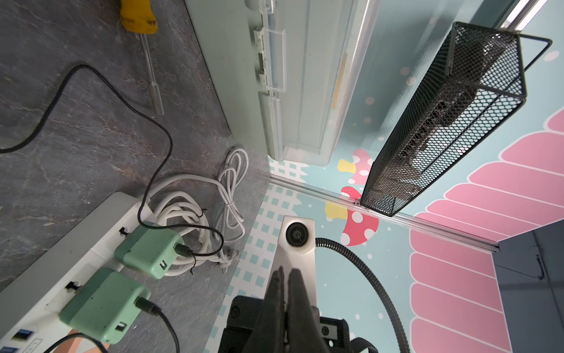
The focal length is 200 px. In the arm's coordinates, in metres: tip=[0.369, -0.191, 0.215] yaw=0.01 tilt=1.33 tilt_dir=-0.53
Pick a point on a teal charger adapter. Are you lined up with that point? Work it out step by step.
Teal charger adapter: pixel (100, 313)
Where the gripper would land if it went straight down: left of the image
Offset right in the image ≈ -0.053 m (measured parallel to the ground, though from here the point appears right of the landing spot)
Offset up in the image ≈ -0.082 m
Image right, in the arm's axes = (cos(yaw), sin(yaw)) = (cos(0.01), sin(0.01)) = (1.000, 0.010)
Image up, in the arm's axes = (-sin(yaw), cos(yaw)) = (-0.010, 1.000)
Move = offset right × image right + offset up × image up = -0.053 × (1.000, 0.010) + (-0.082) × (-0.010, 1.000) = (-0.052, -0.083) m
New position = tip + move = (0.369, -0.191) + (-0.052, -0.083) = (0.317, -0.274) m
Distance to move = √((-0.052)² + (-0.083)²) = 0.098 m
Lined up (within 0.02 m)? 0.098 ≥ 0.02, so no
